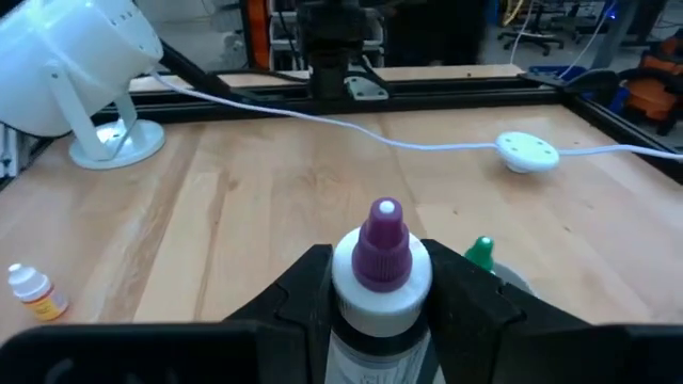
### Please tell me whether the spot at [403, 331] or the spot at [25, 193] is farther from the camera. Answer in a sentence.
The spot at [25, 193] is more distant.

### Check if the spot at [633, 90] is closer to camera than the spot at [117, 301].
No

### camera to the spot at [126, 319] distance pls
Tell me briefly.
Roughly 24.5 centimeters from the viewpoint.

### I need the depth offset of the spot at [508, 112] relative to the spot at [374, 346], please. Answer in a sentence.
The spot at [508, 112] sits 41.9 centimeters further back.

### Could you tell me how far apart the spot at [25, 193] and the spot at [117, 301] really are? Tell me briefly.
Somewhere around 20.2 centimeters.

